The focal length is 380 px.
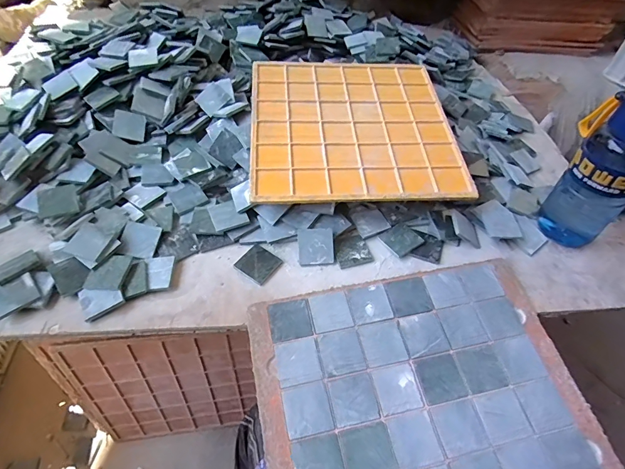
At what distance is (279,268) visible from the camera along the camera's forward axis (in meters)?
0.521

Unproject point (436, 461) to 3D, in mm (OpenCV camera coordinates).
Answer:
(127, 233, 382)

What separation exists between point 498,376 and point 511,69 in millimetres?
908

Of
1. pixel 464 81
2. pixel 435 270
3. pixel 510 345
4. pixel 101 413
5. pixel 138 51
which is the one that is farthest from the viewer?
pixel 464 81

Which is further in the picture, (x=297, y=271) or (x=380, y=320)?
(x=297, y=271)

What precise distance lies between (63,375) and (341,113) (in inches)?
25.35

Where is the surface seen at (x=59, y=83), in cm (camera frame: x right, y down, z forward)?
(-42.2, -25.2, 63.2)

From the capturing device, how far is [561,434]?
15.63 inches

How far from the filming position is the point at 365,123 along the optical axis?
0.599m

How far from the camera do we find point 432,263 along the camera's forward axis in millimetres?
527

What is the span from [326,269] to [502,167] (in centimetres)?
36.8

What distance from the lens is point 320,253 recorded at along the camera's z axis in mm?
520

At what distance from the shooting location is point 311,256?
1.705 ft

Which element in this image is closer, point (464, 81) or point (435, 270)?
point (435, 270)

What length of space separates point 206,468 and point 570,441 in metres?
0.678

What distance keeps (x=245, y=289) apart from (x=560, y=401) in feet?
1.287

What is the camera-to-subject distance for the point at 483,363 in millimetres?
438

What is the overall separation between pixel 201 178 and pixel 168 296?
19.5cm

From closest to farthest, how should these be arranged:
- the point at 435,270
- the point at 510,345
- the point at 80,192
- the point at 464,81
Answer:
the point at 510,345 < the point at 435,270 < the point at 80,192 < the point at 464,81

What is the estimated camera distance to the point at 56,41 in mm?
711

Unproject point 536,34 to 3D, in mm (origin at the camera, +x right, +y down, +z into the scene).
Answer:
(655, -583, 1085)

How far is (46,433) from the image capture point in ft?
2.656

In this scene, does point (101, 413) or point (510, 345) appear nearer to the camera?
point (510, 345)
